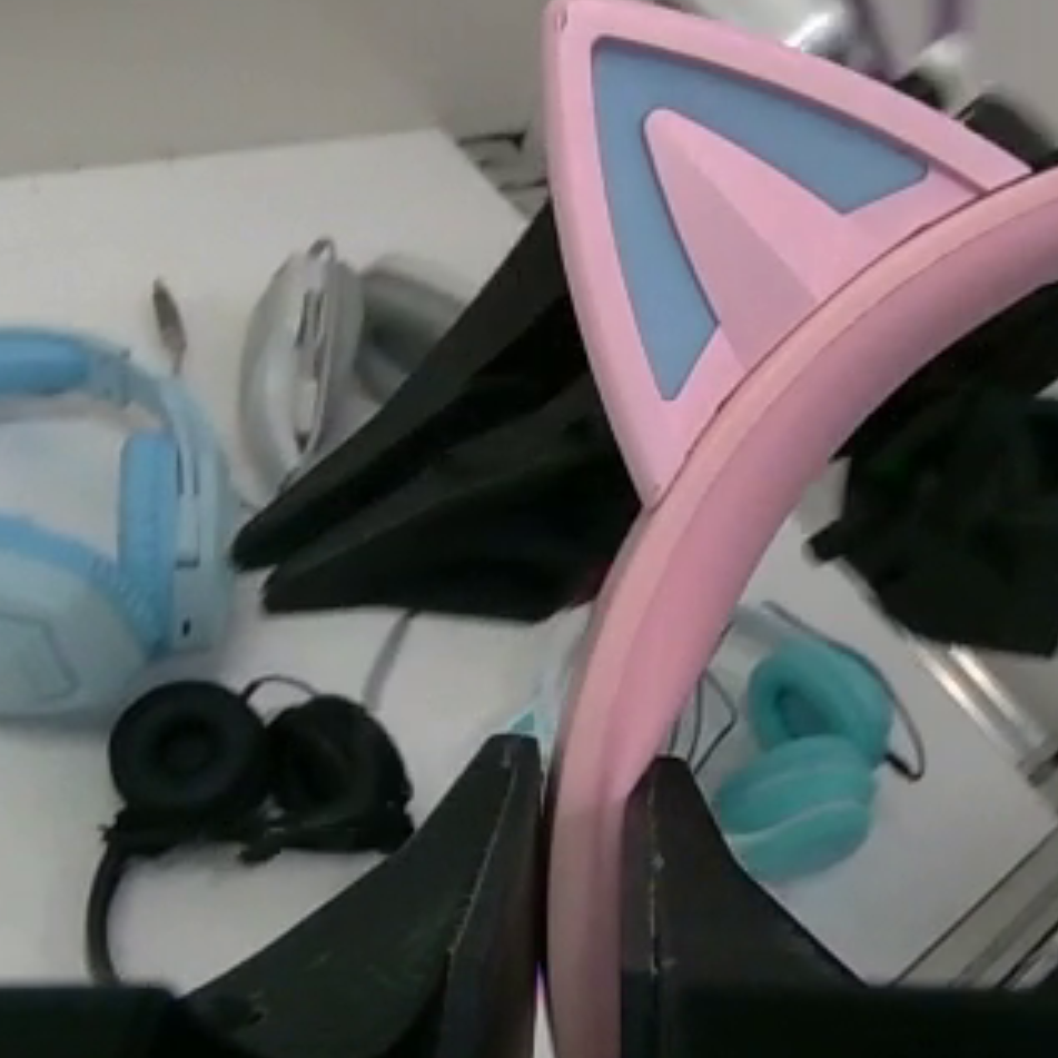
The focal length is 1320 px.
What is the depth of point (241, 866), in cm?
59.5
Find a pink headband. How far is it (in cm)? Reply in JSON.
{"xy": [829, 298], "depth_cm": 13.0}
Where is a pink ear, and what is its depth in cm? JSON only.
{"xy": [732, 171], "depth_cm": 13.1}
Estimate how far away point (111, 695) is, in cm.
57.3
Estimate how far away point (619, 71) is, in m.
0.13
